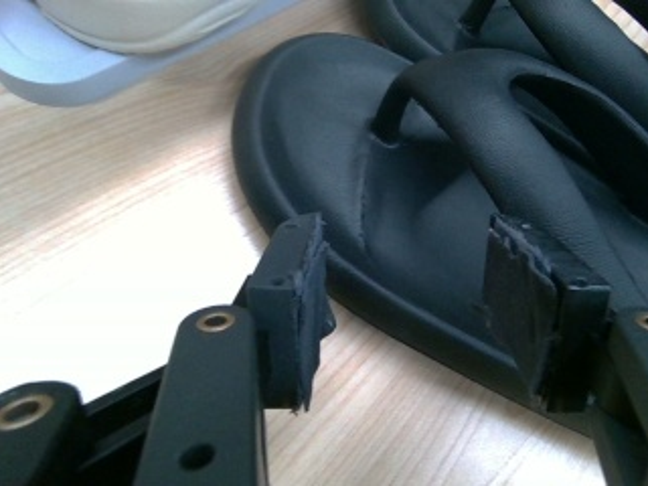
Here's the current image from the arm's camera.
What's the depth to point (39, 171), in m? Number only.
0.159
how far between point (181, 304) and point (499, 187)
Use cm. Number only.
10.9
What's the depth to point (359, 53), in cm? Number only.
18.6
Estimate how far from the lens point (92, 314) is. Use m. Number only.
0.145
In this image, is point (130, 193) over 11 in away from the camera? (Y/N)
N.
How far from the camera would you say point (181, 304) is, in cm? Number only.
15.2
